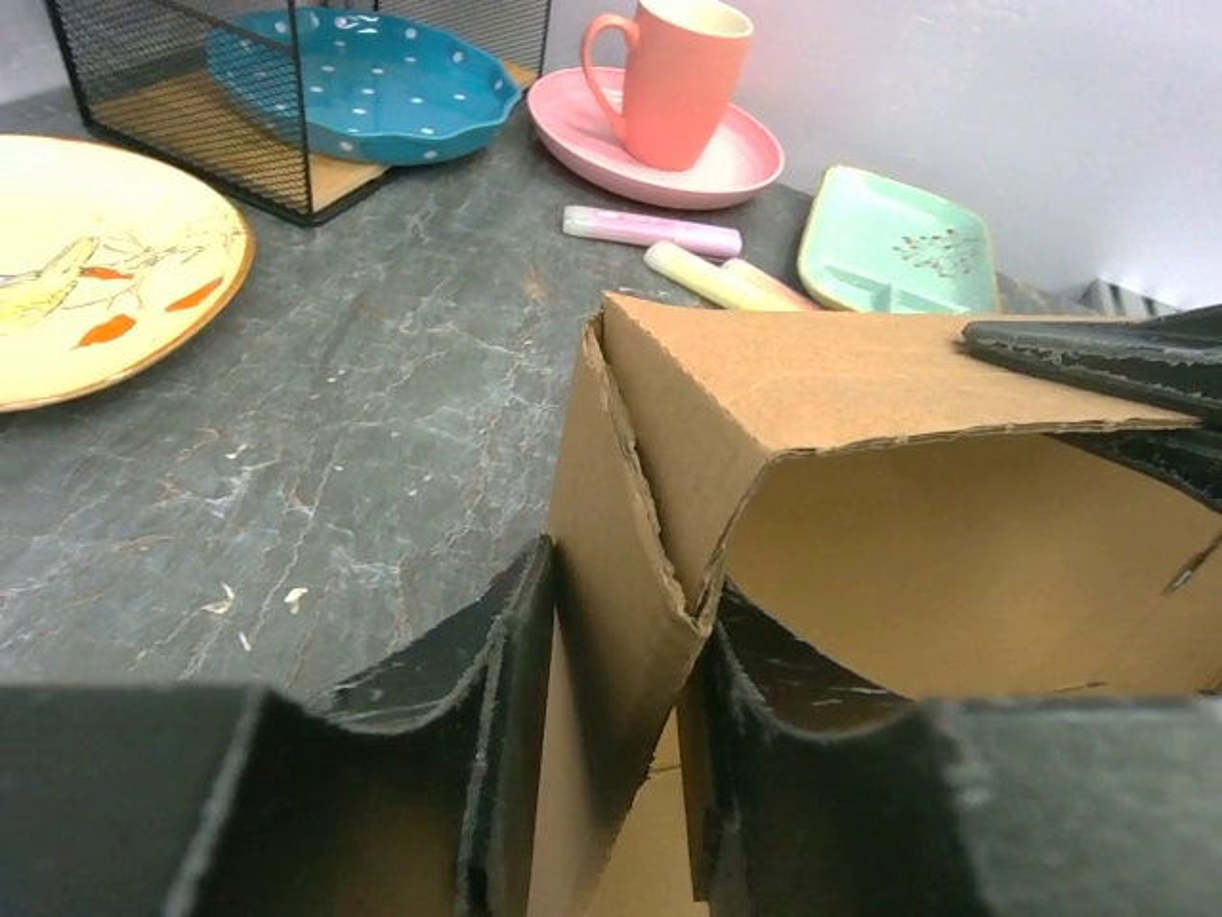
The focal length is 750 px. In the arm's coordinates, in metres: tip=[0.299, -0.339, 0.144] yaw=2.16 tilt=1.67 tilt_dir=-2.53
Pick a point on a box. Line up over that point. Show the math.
Box: at (884, 491)
Going straight down, the gripper lands at: (613, 554)
Offset right in the picture: about 0.074 m
Offset up in the picture: about 0.040 m
Picture right, in the arm's axes = (cos(yaw), sin(yaw)) = (cos(2.16), sin(2.16)) = (-0.556, 0.831)
Picture up, in the arm's axes = (-sin(yaw), cos(yaw)) = (-0.831, -0.556)
Move = offset right * picture right + offset up * picture up = 0.074 * (-0.556, 0.831) + 0.040 * (-0.831, -0.556) = (-0.074, 0.039) m
Target = tip + move = (0.299, -0.339) + (-0.074, 0.039) = (0.225, -0.300) m
Distance to move = sqrt((-0.074)^2 + 0.039^2) = 0.084 m
Lined up before the move (within 0.02 m)? 0.084 >= 0.02, so no
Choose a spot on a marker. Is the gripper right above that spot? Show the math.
Marker: at (583, 220)
Going straight down, the gripper lands at: (613, 554)
Offset right in the picture: about -0.004 m
Offset up in the picture: about 0.353 m
Picture right, in the arm's axes = (cos(yaw), sin(yaw)) = (cos(2.16), sin(2.16)) = (-0.556, 0.831)
Picture up, in the arm's axes = (-sin(yaw), cos(yaw)) = (-0.831, -0.556)
Move = offset right * picture right + offset up * picture up = -0.004 * (-0.556, 0.831) + 0.353 * (-0.831, -0.556) = (-0.291, -0.200) m
Target = tip + move = (0.299, -0.339) + (-0.291, -0.200) = (0.008, -0.539) m
Distance to move = sqrt((-0.291)^2 + (-0.200)^2) = 0.353 m
Lined up (within 0.02 m)? 0.353 >= 0.02, so no
